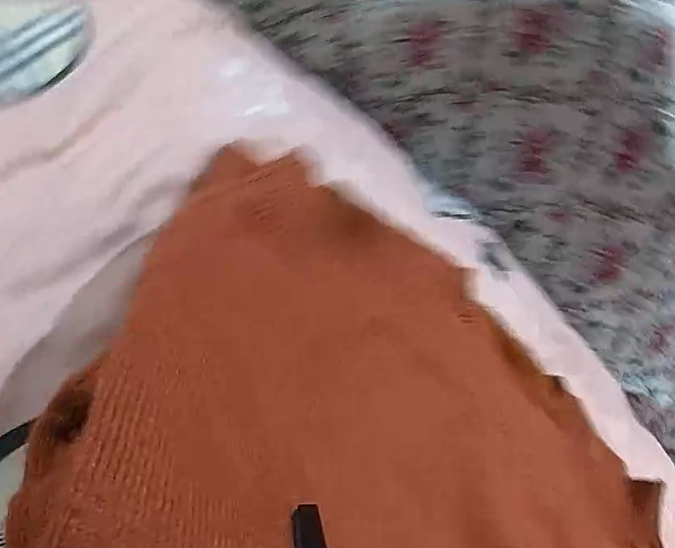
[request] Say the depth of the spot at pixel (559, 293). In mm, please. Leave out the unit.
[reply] 490
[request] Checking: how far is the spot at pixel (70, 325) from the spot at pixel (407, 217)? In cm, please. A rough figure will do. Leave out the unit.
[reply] 27
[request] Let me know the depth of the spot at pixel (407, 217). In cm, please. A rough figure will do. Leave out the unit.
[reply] 37
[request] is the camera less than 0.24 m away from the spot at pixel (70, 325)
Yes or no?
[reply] yes
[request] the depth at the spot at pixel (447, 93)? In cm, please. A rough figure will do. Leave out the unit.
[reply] 42
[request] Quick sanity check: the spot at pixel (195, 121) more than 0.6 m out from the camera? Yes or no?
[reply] no
